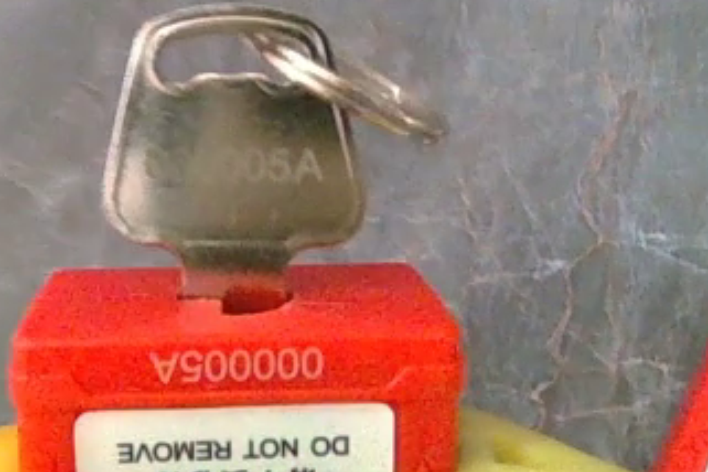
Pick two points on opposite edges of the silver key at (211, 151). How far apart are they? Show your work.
Actual size ≈ 2.2 cm
Edge pixels: (109, 151), (354, 151)
Apparent size = 354 − 109 = 245 px
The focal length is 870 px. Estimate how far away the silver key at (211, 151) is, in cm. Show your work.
Distance from the camera = focal length × actual size ÷ apparent size = 870 × 2.2 ÷ 245 = 7.8 cm
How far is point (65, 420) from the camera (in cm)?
7.2
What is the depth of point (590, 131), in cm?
17.5
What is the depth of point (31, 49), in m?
0.238
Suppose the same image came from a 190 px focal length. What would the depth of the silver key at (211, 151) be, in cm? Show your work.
Distance from the camera = focal length × actual size ÷ apparent size = 190 × 2.2 ÷ 245 = 1.7 cm
